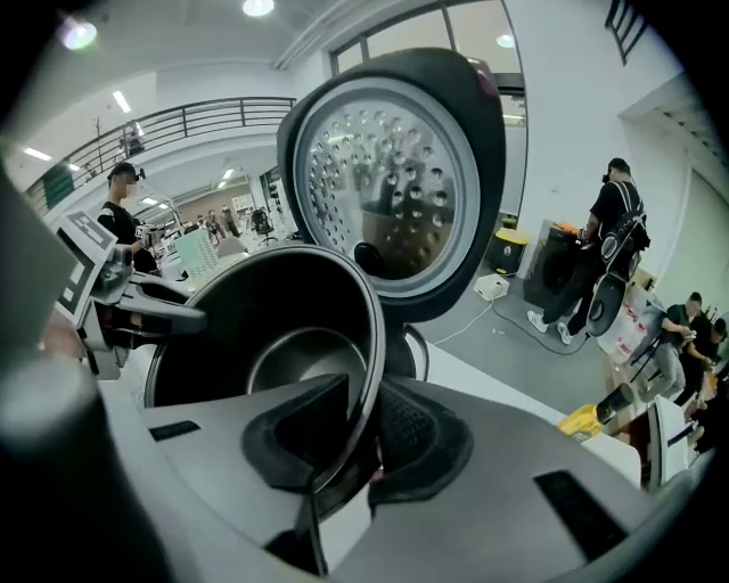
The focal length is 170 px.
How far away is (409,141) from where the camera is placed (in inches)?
4.16

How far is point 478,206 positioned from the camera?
96 mm

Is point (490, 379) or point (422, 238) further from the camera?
point (490, 379)

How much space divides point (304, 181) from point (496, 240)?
2.456 m

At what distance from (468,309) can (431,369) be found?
57.35 inches

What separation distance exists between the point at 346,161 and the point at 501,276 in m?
2.540

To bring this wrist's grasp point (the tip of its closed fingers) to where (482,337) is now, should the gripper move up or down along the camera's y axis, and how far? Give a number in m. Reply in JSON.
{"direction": "down", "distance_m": 0.358}

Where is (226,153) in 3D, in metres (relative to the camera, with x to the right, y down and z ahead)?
(-2.812, -2.795, 2.433)

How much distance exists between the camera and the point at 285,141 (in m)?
0.163

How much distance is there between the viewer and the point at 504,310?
142.3cm

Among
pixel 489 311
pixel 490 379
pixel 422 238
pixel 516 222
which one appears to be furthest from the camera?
pixel 516 222

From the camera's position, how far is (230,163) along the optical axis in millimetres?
3231

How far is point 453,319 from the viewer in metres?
1.440

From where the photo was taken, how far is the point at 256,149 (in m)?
2.927

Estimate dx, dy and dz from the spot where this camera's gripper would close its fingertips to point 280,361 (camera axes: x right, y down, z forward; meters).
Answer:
(-0.089, 0.034, 0.077)

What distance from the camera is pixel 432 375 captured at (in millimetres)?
342

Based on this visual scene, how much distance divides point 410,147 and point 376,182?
0.047m

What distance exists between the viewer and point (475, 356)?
3.631 ft

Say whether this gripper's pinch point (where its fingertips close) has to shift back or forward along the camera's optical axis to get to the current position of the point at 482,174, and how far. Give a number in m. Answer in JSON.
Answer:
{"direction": "back", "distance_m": 0.024}

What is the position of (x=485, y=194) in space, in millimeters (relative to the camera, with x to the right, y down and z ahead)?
(79, -60, 88)

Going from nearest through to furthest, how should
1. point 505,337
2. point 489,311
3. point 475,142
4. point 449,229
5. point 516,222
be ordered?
point 475,142
point 449,229
point 505,337
point 489,311
point 516,222

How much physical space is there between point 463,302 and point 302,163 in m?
1.814

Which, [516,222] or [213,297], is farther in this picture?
[516,222]

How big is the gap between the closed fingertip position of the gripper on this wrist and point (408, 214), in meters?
0.135

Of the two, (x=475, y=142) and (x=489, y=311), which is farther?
(x=489, y=311)

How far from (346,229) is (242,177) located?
269.38 inches

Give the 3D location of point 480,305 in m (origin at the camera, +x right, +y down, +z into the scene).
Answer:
(1.178, 0.176, 1.523)
